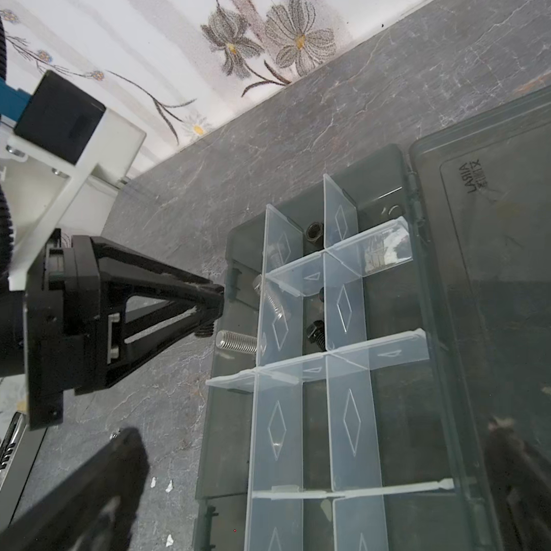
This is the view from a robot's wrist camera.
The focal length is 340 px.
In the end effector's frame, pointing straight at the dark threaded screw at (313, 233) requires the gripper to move down.
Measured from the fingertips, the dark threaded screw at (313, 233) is 10.3 inches away.
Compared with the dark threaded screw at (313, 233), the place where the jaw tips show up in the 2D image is lower.
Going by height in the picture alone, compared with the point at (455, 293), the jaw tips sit lower.
